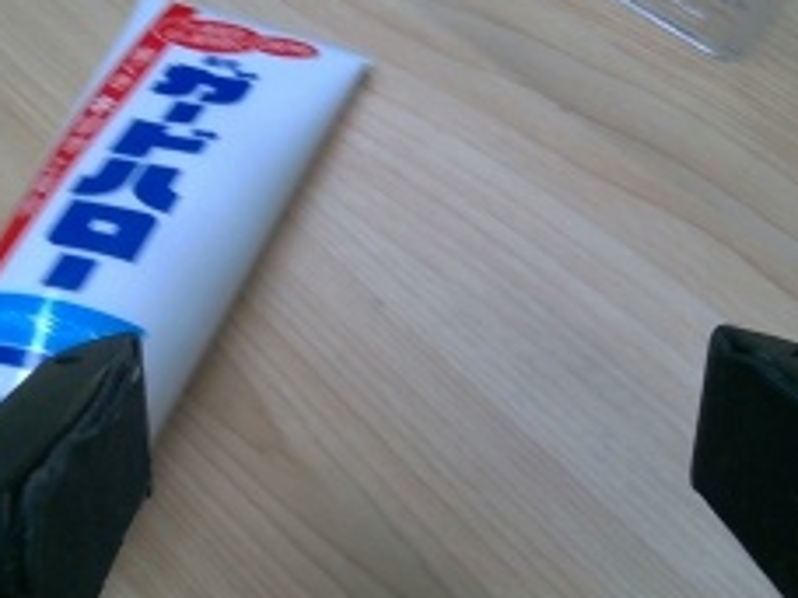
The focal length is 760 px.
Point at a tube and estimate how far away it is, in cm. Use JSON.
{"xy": [127, 215], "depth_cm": 14.6}
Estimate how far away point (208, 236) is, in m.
0.152
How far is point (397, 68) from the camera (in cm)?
19.6
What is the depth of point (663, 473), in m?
0.159
